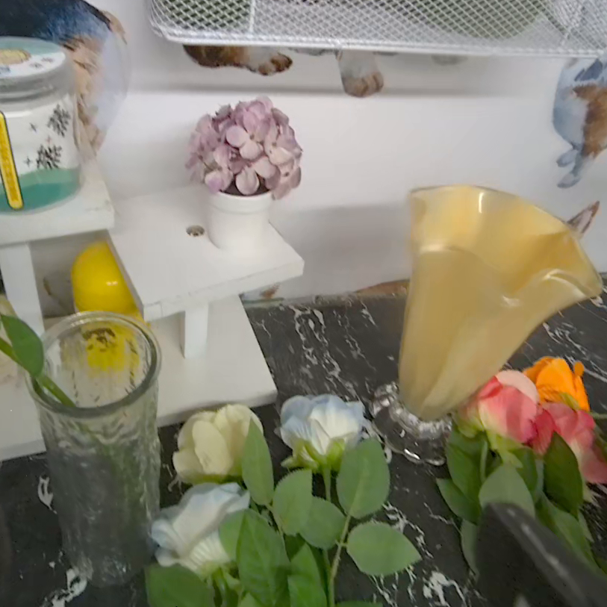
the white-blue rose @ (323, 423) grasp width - 7 centimetres
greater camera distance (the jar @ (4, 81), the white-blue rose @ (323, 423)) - the white-blue rose
